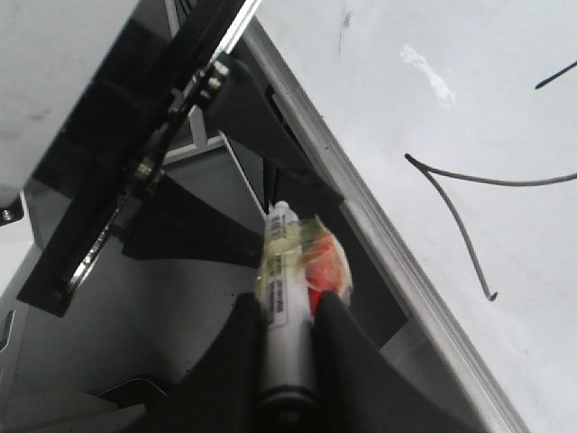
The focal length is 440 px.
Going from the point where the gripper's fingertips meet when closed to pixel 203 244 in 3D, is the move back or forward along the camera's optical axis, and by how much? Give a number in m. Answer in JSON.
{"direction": "forward", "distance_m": 0.064}

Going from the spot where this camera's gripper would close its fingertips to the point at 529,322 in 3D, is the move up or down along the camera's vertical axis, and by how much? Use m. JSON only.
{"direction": "down", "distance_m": 0.028}

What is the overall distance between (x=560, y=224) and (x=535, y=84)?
75 mm

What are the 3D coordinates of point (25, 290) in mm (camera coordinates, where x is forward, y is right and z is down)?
(172, -103, 32)

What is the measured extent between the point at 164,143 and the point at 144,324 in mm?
1077

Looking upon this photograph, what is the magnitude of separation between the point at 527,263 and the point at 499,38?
0.126 metres

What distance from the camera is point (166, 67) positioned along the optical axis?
14.9 centimetres

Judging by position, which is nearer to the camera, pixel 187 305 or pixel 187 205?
pixel 187 205

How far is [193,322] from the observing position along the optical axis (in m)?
1.147

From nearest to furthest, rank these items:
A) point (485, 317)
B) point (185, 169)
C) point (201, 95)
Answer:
1. point (201, 95)
2. point (485, 317)
3. point (185, 169)

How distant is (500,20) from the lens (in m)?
0.250

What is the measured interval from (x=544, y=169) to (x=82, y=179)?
0.220m

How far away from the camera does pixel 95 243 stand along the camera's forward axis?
0.564 ft

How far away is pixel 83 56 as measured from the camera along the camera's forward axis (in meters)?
0.081

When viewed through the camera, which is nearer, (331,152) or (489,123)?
(489,123)

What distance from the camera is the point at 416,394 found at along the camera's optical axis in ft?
0.233

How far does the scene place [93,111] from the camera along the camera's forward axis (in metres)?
0.149

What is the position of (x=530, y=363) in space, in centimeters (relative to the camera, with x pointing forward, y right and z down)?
(22.9, 12.3, 8.0)

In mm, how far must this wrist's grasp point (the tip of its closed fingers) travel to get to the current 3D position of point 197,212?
75

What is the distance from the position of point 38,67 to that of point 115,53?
73 mm

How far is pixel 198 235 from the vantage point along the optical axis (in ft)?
0.586

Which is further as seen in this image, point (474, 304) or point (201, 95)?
point (474, 304)

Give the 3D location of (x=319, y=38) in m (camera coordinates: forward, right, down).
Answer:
(0.335, 0.021, -0.127)

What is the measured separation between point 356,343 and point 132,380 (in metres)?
1.117

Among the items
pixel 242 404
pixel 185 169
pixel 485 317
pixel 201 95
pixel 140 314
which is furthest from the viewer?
pixel 185 169

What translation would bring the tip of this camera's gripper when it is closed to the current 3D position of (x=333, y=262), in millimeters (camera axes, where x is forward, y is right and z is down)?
(16, 12, -15)

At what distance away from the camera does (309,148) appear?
1.074 ft
